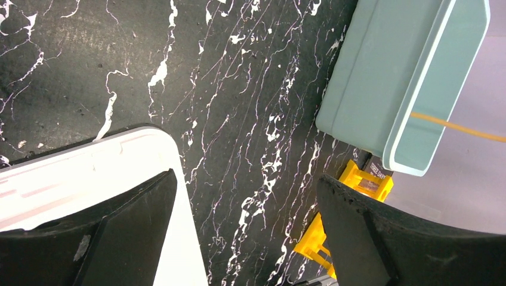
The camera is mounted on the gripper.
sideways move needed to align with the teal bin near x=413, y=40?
21.7 cm to the right

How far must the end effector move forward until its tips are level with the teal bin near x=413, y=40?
23.6 cm

